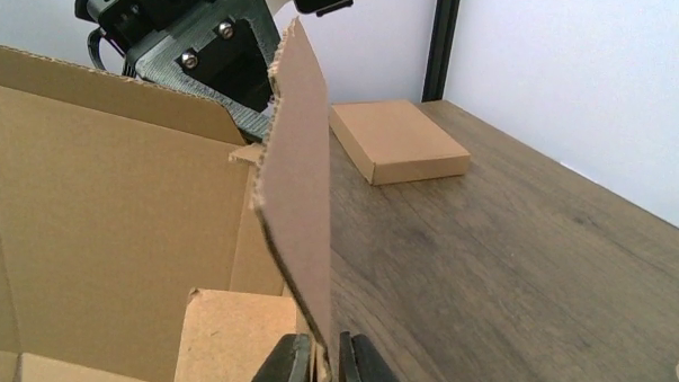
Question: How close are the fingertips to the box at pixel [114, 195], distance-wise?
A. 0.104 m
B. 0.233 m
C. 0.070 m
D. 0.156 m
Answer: D. 0.156 m

